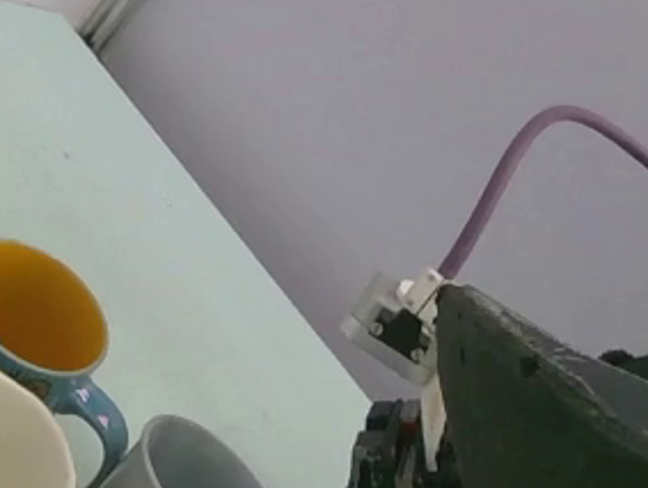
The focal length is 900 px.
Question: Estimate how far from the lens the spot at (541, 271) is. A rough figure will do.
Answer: 34in

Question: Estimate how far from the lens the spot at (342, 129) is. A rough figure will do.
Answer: 37in

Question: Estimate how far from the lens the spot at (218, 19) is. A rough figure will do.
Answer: 39in

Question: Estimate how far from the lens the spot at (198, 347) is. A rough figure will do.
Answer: 28in

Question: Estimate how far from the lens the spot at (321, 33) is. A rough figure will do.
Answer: 37in

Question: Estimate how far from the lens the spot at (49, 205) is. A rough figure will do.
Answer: 28in

